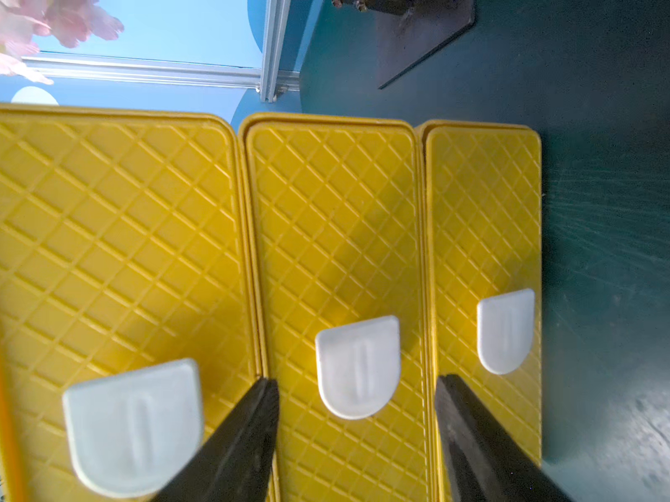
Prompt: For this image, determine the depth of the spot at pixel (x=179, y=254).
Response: The distance between the lens and the spot at pixel (x=179, y=254) is 4.0 inches.

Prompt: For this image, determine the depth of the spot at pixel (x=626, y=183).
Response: The distance between the lens and the spot at pixel (x=626, y=183) is 4.4 inches.

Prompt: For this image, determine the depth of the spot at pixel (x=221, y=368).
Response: The distance between the lens and the spot at pixel (x=221, y=368) is 4.2 inches.

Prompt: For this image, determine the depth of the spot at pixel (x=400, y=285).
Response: The distance between the lens and the spot at pixel (x=400, y=285) is 4.8 inches.

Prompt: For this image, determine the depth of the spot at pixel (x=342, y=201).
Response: The distance between the lens and the spot at pixel (x=342, y=201) is 4.3 inches.

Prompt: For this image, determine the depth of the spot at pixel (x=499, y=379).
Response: The distance between the lens and the spot at pixel (x=499, y=379) is 5.6 inches.

